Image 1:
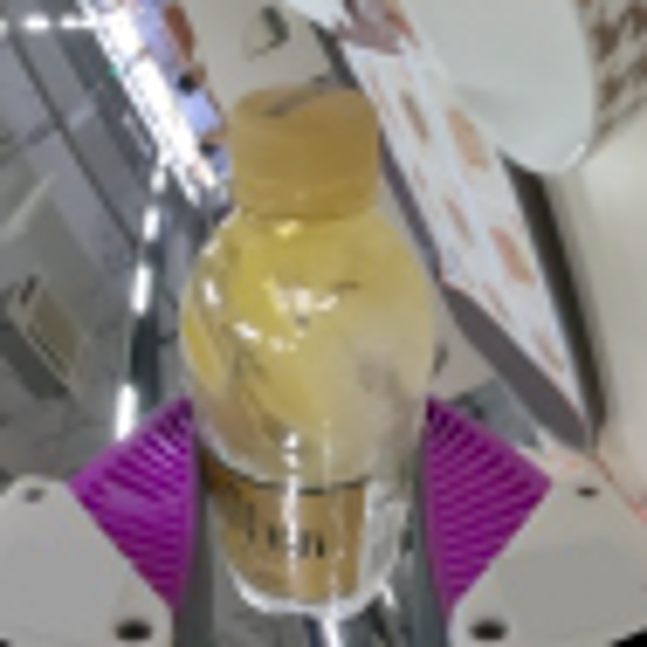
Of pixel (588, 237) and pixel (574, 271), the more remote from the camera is pixel (574, 271).
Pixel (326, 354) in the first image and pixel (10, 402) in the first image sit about 533.0cm from each other.
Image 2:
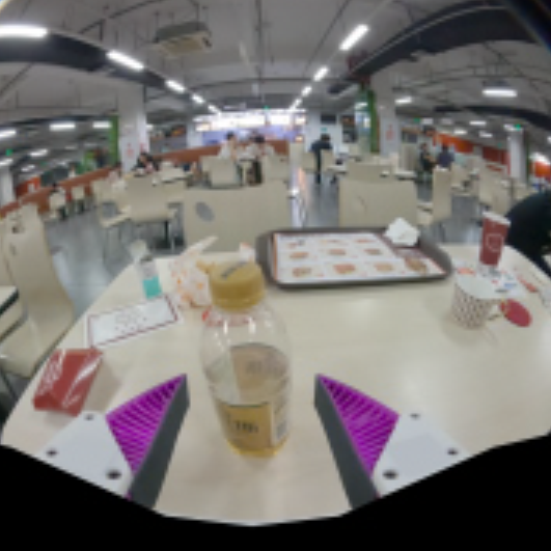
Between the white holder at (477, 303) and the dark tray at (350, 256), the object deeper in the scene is the dark tray.
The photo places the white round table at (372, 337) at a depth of 36.3cm.
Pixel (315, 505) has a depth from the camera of 16.3cm.
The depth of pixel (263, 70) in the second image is 540.9cm.
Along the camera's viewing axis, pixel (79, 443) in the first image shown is 518.4cm out.
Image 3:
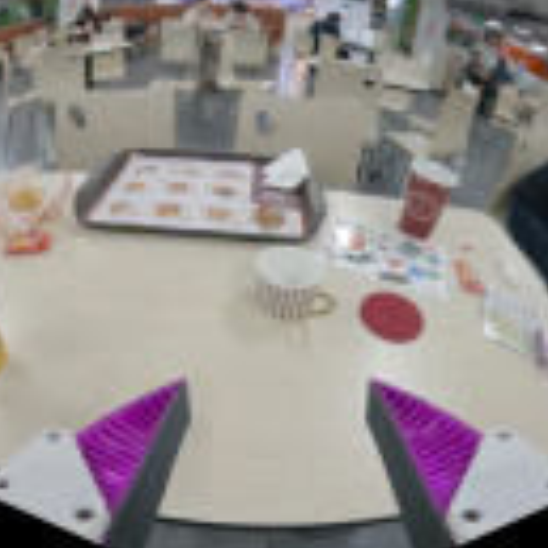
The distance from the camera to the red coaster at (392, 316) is 47.8cm.
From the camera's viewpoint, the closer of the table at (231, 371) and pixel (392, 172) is the table at (231, 371).
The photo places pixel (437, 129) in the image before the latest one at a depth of 577.3cm.
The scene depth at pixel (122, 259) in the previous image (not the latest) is 272.0cm.
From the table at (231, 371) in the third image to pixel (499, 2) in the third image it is 840.2cm.
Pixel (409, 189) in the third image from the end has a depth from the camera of 54.9cm.
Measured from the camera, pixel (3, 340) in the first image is 395.0cm away.
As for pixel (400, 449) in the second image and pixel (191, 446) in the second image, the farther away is pixel (191, 446) in the second image.
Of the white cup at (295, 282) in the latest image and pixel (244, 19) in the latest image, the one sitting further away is pixel (244, 19) in the latest image.
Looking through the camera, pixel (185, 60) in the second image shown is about 422.3cm away.
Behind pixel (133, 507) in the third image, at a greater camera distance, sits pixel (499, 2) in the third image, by 472.1cm.
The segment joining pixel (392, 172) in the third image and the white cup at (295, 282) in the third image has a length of 262.3cm.
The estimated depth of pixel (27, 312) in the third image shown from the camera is 40.0cm.
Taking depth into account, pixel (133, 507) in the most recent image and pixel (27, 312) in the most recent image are 43.1cm apart.
